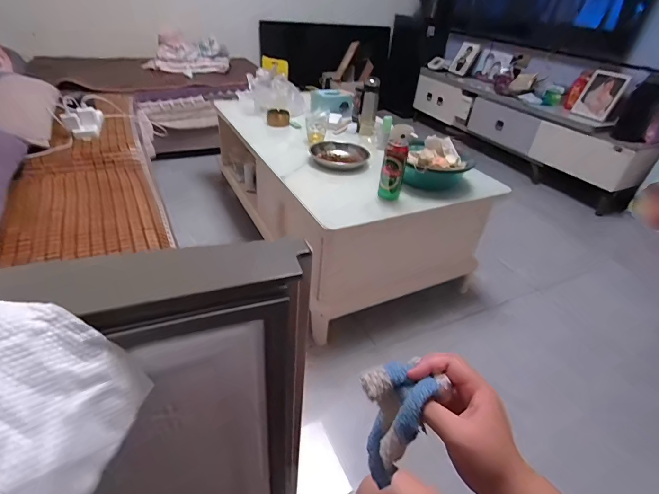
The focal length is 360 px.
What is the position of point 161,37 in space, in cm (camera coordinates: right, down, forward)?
(-106.1, -132.4, 228.3)

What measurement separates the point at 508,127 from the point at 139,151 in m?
2.282

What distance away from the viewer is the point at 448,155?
4.044 feet

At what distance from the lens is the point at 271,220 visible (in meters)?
1.342

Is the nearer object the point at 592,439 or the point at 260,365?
the point at 260,365

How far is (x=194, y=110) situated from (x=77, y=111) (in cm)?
77.6

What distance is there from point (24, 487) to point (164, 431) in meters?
0.151

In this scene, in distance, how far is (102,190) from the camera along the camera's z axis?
102.7cm

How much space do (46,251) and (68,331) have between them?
2.247ft

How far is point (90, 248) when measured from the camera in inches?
31.74

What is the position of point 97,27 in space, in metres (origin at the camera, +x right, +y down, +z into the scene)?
(-1.396, -1.325, 2.181)

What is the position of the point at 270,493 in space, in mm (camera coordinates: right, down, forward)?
(-87, 363, 534)

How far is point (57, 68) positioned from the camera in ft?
6.299

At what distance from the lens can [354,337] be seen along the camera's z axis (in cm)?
116.9

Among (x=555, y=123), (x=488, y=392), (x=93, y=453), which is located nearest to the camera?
(x=93, y=453)

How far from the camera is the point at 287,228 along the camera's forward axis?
44.83 inches

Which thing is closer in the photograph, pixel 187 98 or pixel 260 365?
pixel 260 365

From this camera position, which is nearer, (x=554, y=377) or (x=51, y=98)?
(x=51, y=98)

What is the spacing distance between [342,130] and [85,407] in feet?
4.552

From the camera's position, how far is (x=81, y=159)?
115.6 cm

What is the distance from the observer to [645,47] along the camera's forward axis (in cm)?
199.3

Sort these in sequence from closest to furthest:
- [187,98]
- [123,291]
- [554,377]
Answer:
[123,291] → [554,377] → [187,98]

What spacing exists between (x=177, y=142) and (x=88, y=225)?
1395 mm
